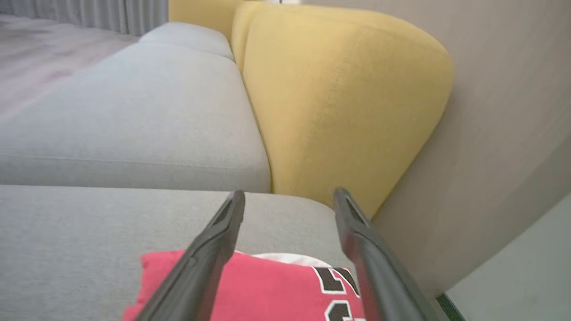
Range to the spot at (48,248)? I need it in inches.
Roughly 8.4 in from the viewpoint.

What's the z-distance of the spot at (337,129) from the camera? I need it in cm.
Roughly 41.8 cm from the viewpoint.

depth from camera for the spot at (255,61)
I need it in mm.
The depth is 951 mm.

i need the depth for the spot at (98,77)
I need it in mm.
Its depth is about 611 mm.

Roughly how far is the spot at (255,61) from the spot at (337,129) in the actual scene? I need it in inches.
Approximately 28.1 in.

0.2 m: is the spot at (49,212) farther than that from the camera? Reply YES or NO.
YES.

